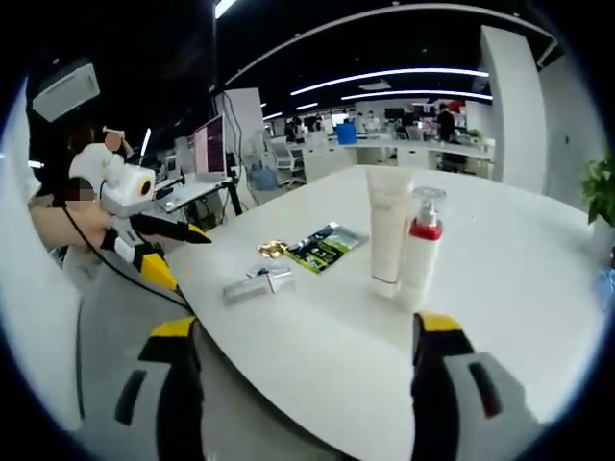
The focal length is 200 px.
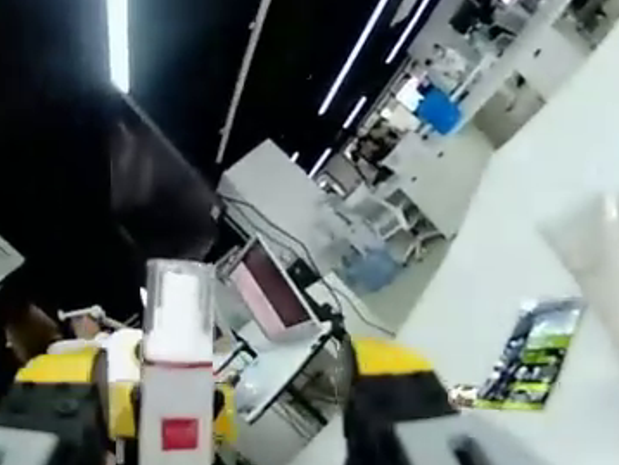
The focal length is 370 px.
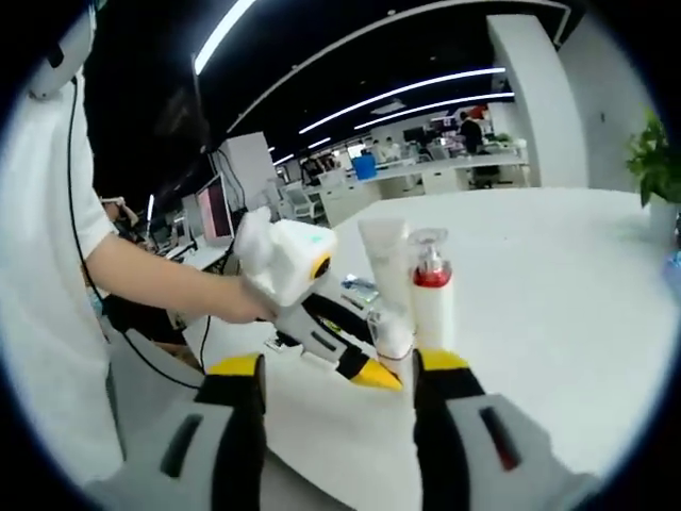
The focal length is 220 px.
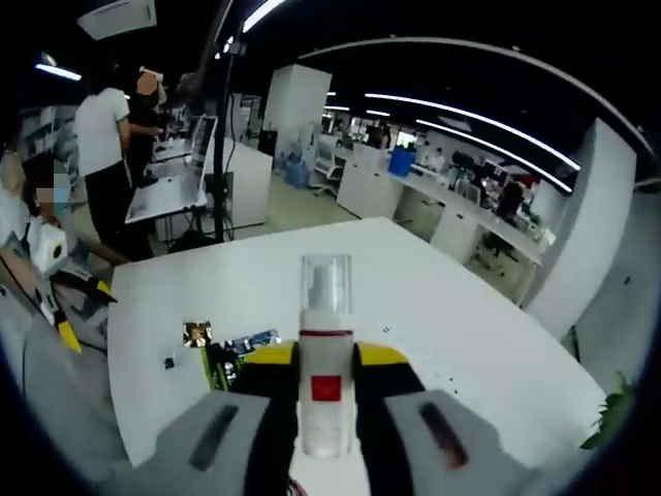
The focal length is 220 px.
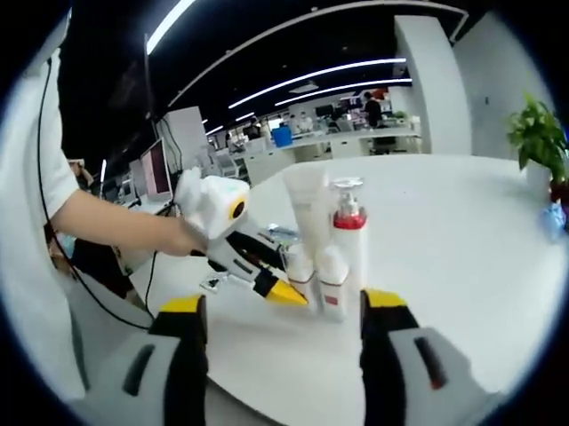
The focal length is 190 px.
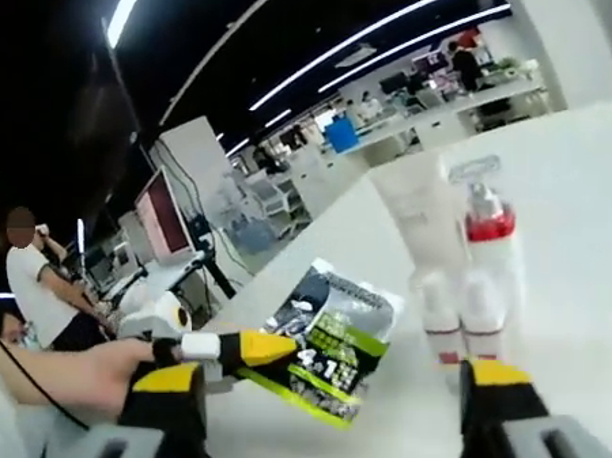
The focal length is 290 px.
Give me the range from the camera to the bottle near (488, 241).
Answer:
~0.5 feet
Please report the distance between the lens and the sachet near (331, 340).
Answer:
~0.8 feet
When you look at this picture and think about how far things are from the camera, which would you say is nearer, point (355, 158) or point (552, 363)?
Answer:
Point (552, 363)
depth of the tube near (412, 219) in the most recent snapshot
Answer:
~0.7 feet
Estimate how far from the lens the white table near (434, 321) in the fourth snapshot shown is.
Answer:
~1.7 feet
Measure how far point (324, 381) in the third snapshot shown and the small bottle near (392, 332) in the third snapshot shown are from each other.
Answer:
~0.6 feet
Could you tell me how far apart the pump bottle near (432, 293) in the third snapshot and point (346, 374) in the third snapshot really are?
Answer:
~0.4 feet
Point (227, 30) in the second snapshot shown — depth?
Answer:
~9.0 feet
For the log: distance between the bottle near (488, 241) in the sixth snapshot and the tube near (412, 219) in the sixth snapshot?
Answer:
~0.2 feet
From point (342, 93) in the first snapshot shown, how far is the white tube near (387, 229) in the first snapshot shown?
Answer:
~20.2 feet
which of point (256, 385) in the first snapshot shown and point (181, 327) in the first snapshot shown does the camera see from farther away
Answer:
Point (256, 385) in the first snapshot shown
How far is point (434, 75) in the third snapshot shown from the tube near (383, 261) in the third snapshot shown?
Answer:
~15.6 feet
